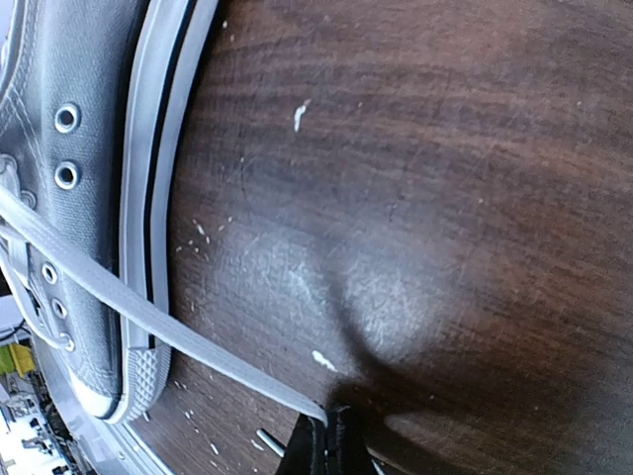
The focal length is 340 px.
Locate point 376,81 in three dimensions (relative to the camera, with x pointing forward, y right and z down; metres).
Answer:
(0.073, 0.013, -0.036)

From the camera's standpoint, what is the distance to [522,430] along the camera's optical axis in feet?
0.21

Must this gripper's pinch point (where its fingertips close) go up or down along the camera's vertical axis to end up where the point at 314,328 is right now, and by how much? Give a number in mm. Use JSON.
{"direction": "up", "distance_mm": 28}

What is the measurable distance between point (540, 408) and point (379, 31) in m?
0.10

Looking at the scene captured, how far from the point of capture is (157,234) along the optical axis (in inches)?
4.66

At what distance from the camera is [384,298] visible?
80 mm

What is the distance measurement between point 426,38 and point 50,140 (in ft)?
0.36

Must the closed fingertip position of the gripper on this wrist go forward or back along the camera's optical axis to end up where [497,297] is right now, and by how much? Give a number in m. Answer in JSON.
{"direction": "back", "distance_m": 0.027}

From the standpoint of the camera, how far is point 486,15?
56 millimetres

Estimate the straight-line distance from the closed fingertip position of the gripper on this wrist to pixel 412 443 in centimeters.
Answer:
2.7

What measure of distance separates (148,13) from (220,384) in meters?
0.14

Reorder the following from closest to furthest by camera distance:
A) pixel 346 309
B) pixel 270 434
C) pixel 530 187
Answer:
pixel 530 187
pixel 346 309
pixel 270 434

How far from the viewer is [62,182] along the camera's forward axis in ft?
0.27

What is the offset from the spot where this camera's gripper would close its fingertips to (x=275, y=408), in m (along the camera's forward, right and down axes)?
(0.017, -0.018, 0.008)

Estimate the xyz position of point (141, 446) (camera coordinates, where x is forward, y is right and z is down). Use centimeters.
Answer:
(21.7, -15.2, 17.9)

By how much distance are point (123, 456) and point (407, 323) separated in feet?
1.19

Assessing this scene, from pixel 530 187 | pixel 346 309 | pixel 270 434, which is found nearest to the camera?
pixel 530 187

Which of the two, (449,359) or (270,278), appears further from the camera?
(270,278)

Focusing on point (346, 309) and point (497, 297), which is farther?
point (346, 309)

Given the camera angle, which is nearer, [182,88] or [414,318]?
[414,318]

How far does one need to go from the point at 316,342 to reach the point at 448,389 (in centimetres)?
3.9

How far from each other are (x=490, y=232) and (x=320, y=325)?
0.170 ft

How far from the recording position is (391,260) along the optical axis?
0.08m

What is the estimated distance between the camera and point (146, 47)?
0.272 ft

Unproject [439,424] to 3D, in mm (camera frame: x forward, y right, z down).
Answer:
(76, 31, 50)

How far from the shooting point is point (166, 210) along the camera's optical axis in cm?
12.1

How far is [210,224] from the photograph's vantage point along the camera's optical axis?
0.11 metres
